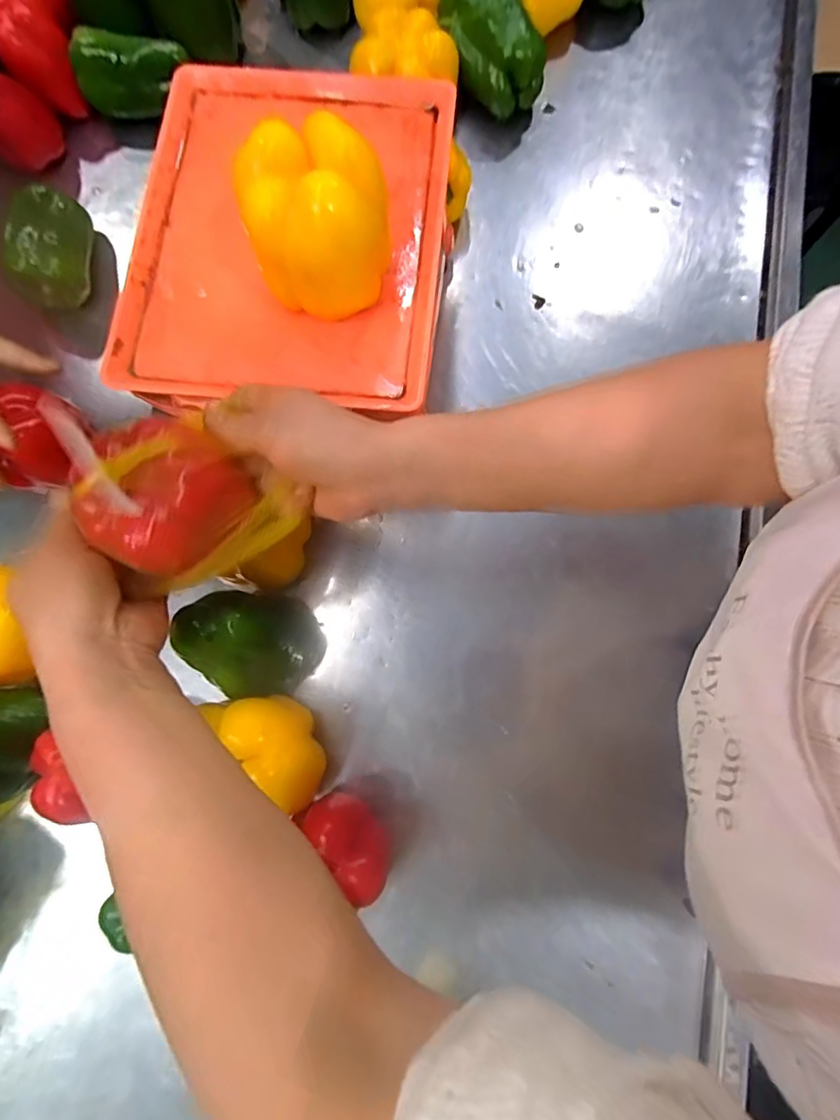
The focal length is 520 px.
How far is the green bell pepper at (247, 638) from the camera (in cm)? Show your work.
Endpoints: (170, 645), (326, 645)
Real size ≈ 12.1 cm
Apparent size = 326 - 170 = 156 px
Distance from the camera = focal length × real size / apparent size = 520 × 12.1 / 156 = 40.3 cm
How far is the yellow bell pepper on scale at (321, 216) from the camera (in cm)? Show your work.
Endpoints: (321, 110), (323, 319)
Real size ≈ 14.4 cm
Apparent size = √((323 - 321)² + (319 - 110)²) = 209 px
Distance from the camera = focal length × real size / apparent size = 520 × 14.4 / 209 = 35.8 cm
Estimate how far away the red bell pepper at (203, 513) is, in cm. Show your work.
Endpoints: (94, 437), (254, 558)
Real size ≈ 12.2 cm
Apparent size = √((254 - 94)² + (558 - 437)²) = 201 px
Distance from the camera = focal length × real size / apparent size = 520 × 12.2 / 201 = 31.6 cm
